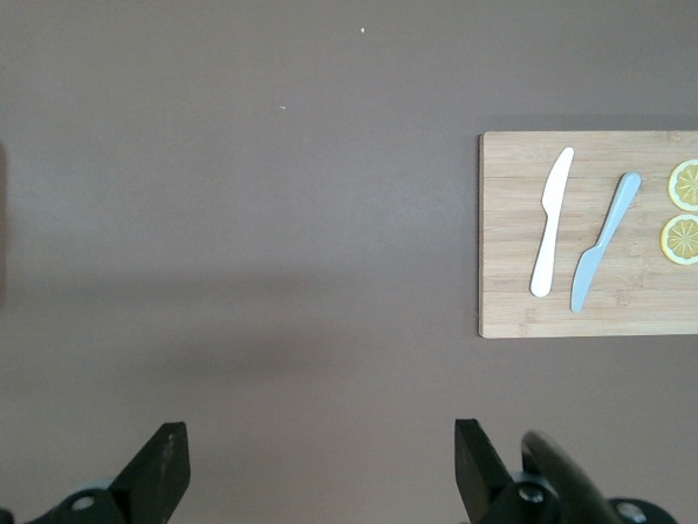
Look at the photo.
(1) From the camera, how far is the point at (x=630, y=267) in cm? A rough figure will do. Just the number.
Solution: 52
(2) Guess how far the point at (x=638, y=389) is from the lens. (in cm) A rough figure will do. Just the number.
Solution: 55
(3) Camera distance of the point at (x=177, y=225) in cm? A rough figure will do. Just the number.
Solution: 52
(4) Find the depth of the point at (x=89, y=63). (in cm) A rough figure will do. Just the number.
Solution: 51
(5) what's the real distance the point at (x=596, y=4) to the point at (x=630, y=267)
(in cm) A rough figure will do. Just the number.
Solution: 31
